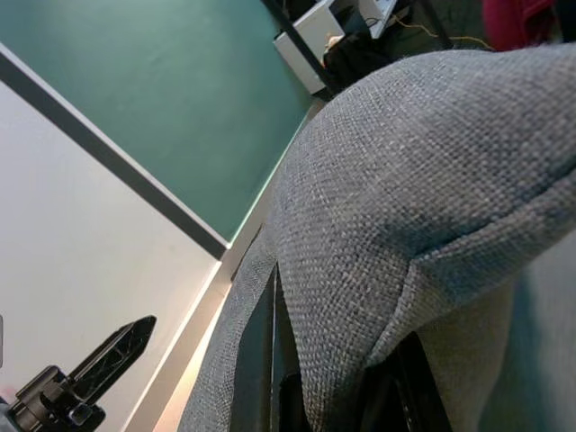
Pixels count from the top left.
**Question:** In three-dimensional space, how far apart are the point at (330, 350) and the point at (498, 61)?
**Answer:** ~57 mm

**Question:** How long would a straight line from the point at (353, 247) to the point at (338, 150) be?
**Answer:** ~20 mm

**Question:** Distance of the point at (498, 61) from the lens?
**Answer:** ~62 mm

